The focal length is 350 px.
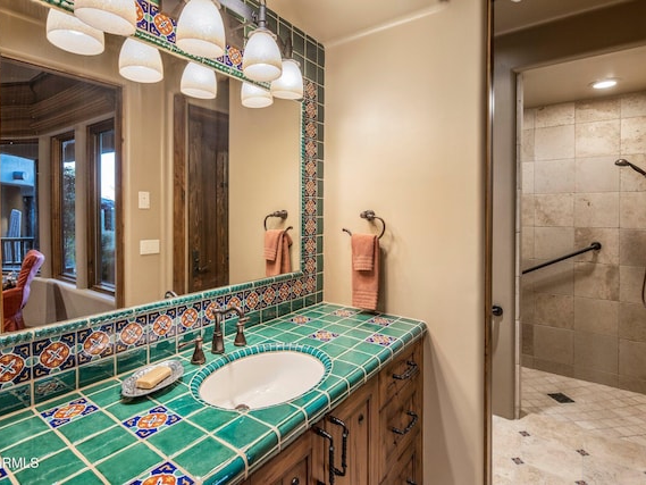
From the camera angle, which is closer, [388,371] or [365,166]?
[388,371]

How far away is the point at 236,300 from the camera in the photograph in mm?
1382

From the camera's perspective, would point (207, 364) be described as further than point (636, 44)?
No

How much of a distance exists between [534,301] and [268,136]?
103 inches

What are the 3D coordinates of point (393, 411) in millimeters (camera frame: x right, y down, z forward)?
(260, 626, 1291)

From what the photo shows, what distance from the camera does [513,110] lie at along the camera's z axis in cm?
217

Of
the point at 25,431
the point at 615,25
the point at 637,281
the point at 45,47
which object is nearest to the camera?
the point at 25,431

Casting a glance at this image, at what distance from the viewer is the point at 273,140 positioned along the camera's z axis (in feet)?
5.25

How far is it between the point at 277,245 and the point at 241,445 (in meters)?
0.98

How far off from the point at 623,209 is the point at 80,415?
3350 millimetres

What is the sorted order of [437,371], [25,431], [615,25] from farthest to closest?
[615,25], [437,371], [25,431]

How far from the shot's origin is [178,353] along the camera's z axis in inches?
45.3

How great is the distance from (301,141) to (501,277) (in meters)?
1.51

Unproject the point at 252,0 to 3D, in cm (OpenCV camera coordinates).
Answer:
(-28, -96, 138)

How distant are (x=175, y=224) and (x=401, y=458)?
1.24m

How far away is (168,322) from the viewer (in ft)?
3.72

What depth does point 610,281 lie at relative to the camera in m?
2.64

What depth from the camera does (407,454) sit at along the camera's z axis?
144 centimetres

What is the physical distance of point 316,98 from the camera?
1.76 m

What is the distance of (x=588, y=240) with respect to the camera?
2709 millimetres

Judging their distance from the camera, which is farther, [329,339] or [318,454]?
[329,339]

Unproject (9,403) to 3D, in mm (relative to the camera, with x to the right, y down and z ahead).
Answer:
(-720, 370, 794)

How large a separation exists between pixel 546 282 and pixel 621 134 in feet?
3.96
